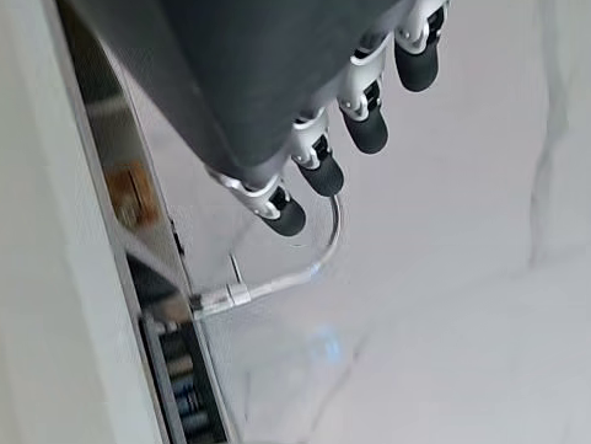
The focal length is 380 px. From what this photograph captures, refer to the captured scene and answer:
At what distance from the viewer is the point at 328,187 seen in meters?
0.218

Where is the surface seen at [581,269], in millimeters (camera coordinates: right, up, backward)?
(421, -72, -585)

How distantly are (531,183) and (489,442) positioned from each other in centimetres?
38.5

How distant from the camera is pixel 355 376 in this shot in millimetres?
559

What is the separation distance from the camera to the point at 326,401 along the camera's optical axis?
0.552 m

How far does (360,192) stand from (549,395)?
0.392 meters

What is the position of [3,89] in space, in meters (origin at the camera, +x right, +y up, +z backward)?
(-0.102, 0.046, -0.134)

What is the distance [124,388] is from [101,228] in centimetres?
5.4

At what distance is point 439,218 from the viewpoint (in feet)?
1.979

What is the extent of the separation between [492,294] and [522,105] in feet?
1.012

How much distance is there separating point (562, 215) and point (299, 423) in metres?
0.503

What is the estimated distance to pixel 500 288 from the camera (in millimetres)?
579

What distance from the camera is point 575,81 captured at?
0.656 m

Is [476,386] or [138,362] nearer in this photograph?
[138,362]

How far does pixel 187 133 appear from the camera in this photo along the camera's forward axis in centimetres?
8.0

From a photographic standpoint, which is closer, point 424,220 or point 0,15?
point 0,15

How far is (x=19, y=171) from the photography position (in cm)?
13.0

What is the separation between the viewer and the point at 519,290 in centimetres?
57.8

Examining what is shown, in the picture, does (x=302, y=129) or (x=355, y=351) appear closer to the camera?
(x=302, y=129)

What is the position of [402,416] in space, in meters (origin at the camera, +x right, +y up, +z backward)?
(0.153, -0.280, -0.545)

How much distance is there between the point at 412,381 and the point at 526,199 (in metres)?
0.327
